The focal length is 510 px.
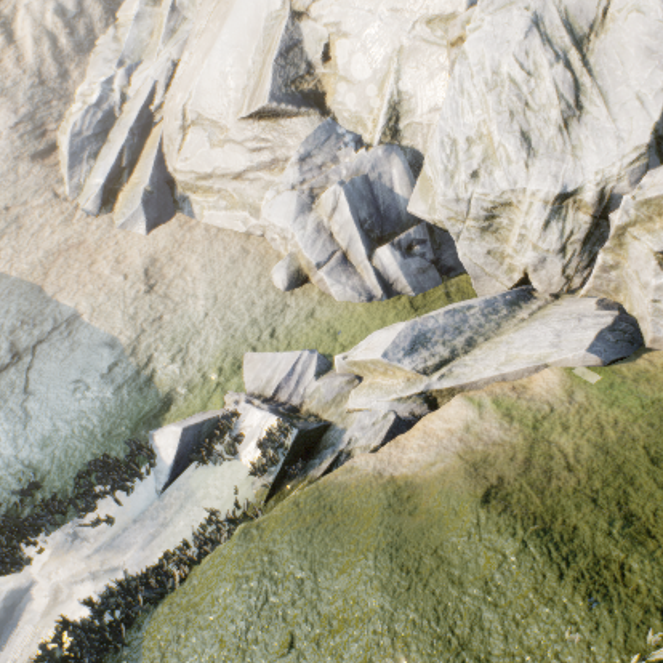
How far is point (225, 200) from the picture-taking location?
1502 centimetres

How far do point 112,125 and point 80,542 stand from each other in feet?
46.8

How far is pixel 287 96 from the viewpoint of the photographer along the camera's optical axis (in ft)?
45.4

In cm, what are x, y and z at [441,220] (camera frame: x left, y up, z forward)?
(-235, 236, 1050)

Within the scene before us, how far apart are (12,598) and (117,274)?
26.9 ft

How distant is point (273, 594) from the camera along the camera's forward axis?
6.38 metres

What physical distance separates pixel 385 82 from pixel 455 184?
15.0ft

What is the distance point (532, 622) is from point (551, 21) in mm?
10408

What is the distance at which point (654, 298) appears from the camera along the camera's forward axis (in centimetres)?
698

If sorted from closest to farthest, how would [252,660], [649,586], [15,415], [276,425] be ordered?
1. [649,586]
2. [252,660]
3. [276,425]
4. [15,415]

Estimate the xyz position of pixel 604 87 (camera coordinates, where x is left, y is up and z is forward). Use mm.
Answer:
(-4925, 4390, 8522)

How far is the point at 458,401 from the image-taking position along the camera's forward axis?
799 cm

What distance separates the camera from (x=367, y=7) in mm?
12933

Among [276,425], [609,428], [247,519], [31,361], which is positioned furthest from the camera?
[31,361]

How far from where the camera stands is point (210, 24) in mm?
16070

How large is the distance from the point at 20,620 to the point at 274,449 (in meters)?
4.43

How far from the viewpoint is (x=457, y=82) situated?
1033cm

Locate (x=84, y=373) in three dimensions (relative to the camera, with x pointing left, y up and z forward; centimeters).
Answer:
(553, -92, 1235)

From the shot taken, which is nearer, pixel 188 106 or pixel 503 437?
pixel 503 437

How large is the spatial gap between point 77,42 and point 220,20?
10.1m

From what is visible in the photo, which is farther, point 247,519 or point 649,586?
point 247,519

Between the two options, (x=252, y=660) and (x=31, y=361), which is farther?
(x=31, y=361)

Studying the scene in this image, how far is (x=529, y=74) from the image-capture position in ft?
30.1
